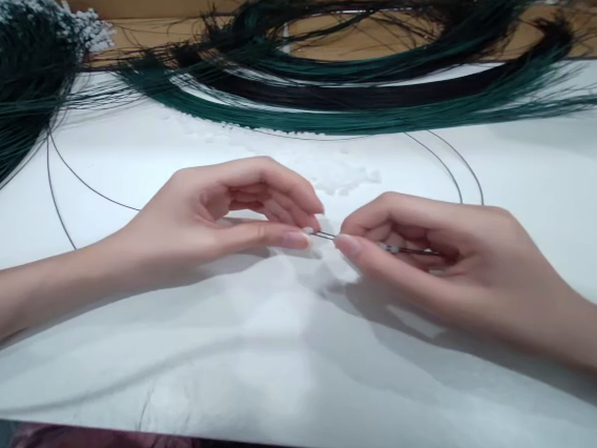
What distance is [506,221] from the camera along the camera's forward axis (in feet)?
0.516

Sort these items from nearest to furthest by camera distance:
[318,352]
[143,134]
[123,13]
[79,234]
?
1. [318,352]
2. [79,234]
3. [143,134]
4. [123,13]

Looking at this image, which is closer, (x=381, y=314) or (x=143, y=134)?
(x=381, y=314)

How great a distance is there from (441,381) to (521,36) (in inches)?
18.19

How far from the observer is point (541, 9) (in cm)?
42.4

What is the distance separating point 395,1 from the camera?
37.1 centimetres

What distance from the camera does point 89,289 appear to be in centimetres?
15.8

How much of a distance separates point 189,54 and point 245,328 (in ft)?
1.248

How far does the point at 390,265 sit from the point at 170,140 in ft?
0.742

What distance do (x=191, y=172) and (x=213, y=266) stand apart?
89mm

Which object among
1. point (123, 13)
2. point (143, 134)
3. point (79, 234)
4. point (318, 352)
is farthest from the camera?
point (123, 13)

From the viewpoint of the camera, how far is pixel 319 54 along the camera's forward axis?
35.3cm

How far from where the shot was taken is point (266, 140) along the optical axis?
10.87 inches

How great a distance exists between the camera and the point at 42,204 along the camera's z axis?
223 millimetres

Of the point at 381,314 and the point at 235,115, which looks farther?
the point at 235,115

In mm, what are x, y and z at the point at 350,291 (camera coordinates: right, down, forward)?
(28, 51, 212)

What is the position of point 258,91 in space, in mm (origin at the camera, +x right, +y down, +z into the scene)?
(-41, -179, 316)

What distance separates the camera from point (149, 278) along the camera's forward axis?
6.41 inches

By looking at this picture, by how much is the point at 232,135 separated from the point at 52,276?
0.200 metres

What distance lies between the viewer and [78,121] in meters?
0.279

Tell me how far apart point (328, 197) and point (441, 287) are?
0.117 m

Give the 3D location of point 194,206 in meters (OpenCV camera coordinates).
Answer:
(-0.053, -0.012, 0.161)
